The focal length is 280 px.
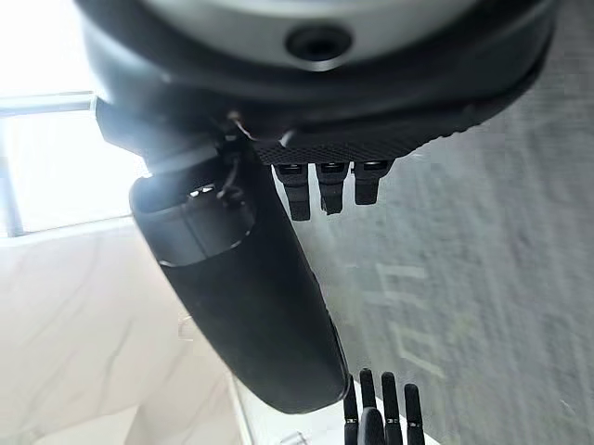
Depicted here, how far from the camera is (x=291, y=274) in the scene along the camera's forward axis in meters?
0.083

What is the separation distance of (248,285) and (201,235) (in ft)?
0.061

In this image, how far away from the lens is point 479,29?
0.158 feet

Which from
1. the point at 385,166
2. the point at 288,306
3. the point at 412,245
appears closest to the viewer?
the point at 288,306

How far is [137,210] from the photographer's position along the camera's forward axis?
6.9 centimetres

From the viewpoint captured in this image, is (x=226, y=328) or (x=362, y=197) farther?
(x=362, y=197)

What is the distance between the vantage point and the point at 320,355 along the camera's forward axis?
9.6cm

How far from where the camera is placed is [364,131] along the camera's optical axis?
6.4cm

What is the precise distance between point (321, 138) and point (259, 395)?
3.64 inches

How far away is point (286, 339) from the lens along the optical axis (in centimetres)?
8.7

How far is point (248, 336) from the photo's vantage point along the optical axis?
0.085 metres

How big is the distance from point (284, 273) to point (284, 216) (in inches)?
0.73

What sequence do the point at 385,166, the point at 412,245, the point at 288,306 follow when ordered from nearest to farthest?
the point at 288,306
the point at 385,166
the point at 412,245

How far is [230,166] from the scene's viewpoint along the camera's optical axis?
67 mm

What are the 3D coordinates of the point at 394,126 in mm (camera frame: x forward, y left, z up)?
(63, -23, 24)

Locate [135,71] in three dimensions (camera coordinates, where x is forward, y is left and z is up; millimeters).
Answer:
(50, 28, 29)

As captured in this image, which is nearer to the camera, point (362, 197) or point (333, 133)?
point (333, 133)

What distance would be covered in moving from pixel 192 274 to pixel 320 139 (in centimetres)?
4.8

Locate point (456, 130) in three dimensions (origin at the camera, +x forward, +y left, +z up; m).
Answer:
(0.069, -0.040, 0.025)

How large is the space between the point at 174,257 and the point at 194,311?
0.063ft

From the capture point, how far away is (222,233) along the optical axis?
6.9 cm

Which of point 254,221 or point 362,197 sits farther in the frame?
point 362,197

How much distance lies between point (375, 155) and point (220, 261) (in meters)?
0.054
